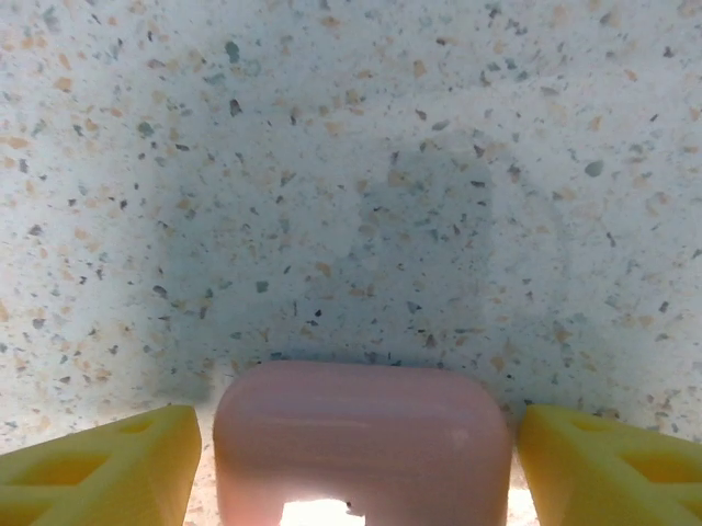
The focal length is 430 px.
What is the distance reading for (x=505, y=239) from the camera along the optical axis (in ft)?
0.294

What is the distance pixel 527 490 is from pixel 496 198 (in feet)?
0.214

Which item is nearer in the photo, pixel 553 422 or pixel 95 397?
pixel 553 422

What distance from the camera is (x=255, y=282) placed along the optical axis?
9.9 centimetres

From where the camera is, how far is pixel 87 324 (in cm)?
10.7

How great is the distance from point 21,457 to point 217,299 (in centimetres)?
4.5

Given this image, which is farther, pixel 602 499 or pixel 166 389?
pixel 166 389

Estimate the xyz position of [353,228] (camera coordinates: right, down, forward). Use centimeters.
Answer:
(0.0, -0.9, 9.4)

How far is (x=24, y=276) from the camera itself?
108 millimetres

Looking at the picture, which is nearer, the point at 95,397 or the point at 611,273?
the point at 611,273

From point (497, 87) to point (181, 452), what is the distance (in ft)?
0.319

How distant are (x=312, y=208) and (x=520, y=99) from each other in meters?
0.048

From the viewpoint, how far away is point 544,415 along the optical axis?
83 mm

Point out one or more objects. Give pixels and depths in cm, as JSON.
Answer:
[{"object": "coral-pink case", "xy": [362, 427], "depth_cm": 8.0}]

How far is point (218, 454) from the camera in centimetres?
8.6

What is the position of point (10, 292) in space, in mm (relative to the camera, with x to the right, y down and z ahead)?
(-88, 6, 109)

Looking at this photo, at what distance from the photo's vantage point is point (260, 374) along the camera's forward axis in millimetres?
88

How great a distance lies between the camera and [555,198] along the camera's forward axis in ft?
0.286
